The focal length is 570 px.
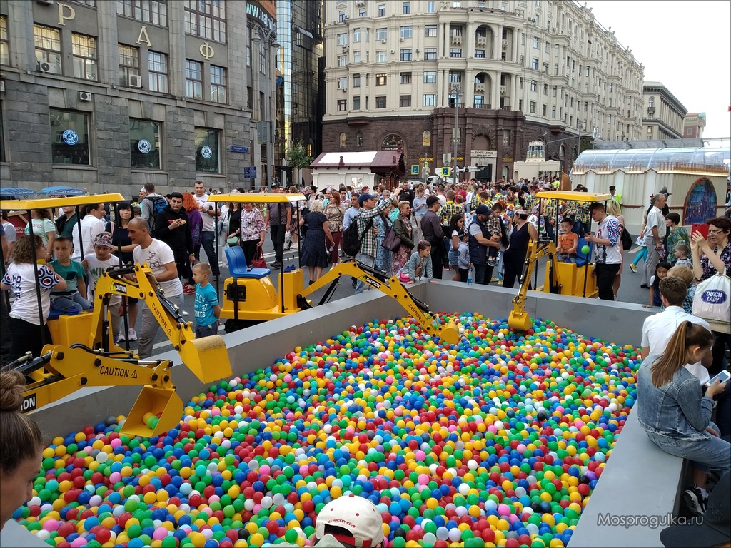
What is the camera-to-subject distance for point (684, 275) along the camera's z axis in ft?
19.9

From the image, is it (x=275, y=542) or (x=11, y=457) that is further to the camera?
(x=275, y=542)

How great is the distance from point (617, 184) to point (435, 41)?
49.3 metres

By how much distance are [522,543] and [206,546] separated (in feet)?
7.01

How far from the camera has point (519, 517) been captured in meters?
4.27

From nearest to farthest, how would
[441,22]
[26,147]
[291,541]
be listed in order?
[291,541]
[26,147]
[441,22]

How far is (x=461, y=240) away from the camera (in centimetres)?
1220

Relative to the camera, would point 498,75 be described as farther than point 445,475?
Yes

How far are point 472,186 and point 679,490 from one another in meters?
20.5

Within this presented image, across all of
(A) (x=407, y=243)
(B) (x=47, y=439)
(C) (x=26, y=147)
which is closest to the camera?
(B) (x=47, y=439)

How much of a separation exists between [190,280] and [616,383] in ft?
27.2

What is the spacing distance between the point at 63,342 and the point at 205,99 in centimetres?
2809

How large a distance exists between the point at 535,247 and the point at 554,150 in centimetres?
7353

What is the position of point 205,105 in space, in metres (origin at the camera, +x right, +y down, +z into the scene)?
(-8.83, -9.34, 31.64)

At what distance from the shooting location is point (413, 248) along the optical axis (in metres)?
10.1

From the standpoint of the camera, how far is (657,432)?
162 inches

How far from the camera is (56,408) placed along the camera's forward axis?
16.1 ft

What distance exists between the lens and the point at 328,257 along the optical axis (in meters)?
11.6

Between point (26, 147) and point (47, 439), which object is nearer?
point (47, 439)

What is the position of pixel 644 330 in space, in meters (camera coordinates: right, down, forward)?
(2.56, 0.52, 5.24)

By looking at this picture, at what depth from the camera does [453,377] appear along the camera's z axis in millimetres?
6750

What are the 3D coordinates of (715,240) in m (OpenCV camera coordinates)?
(4.02, -0.39, 6.56)

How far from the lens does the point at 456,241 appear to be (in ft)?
38.0
